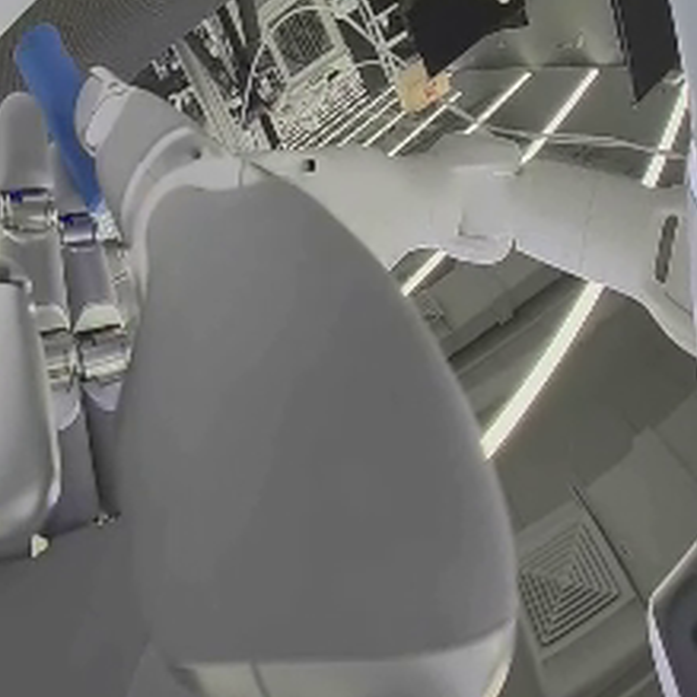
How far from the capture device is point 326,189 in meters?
0.395

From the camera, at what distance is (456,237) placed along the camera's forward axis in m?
0.476

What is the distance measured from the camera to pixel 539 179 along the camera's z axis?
44.0 centimetres

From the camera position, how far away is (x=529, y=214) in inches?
17.56

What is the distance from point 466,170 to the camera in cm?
44.8

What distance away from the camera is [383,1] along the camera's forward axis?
2661 millimetres

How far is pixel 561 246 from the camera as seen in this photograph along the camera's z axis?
443mm

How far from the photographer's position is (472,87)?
325.2 cm

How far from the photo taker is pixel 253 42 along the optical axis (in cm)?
67.7
